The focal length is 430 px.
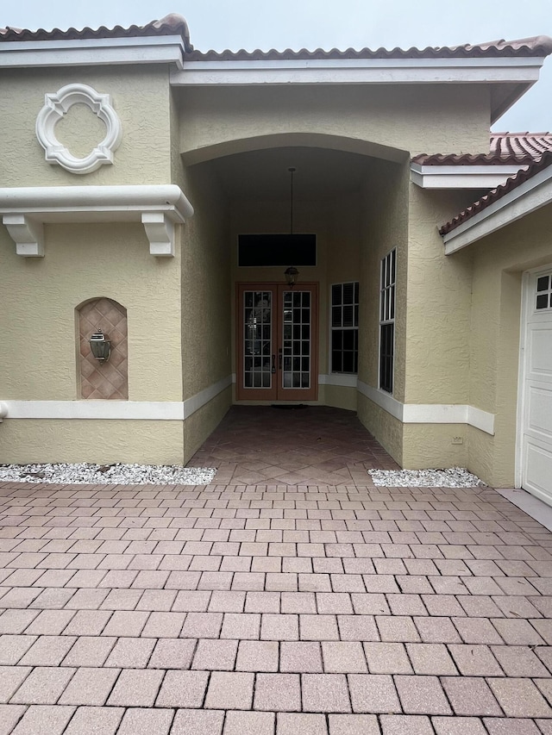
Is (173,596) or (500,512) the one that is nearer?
(173,596)

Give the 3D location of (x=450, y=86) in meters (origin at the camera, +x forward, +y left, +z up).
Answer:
(4.81, -1.97, 3.17)

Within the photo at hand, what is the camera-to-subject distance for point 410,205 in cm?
491

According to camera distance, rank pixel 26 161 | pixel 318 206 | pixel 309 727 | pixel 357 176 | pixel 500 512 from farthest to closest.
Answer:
pixel 318 206
pixel 357 176
pixel 26 161
pixel 500 512
pixel 309 727

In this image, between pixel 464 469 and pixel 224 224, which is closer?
pixel 464 469

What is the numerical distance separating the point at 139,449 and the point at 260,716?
3650mm

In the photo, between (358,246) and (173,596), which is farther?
(358,246)

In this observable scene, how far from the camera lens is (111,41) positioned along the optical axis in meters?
4.45

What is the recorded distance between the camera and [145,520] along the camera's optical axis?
3748mm

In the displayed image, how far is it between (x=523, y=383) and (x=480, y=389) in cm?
48

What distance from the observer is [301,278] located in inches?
369

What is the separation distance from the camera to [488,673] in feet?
6.69

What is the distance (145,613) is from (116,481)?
2466mm

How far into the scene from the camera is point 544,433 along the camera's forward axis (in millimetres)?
4027

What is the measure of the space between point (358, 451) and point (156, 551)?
11.0 feet

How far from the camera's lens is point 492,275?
14.7 feet

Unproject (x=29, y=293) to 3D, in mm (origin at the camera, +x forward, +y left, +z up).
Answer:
(5012, 2896, 872)

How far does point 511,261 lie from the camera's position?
4.11 metres

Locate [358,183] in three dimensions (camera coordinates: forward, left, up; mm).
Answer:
(7949, -1536, 3426)

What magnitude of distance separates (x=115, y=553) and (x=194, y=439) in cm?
247

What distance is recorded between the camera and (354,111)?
490cm

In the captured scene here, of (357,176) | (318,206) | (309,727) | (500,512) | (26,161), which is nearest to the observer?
(309,727)

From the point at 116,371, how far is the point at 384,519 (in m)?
3.43
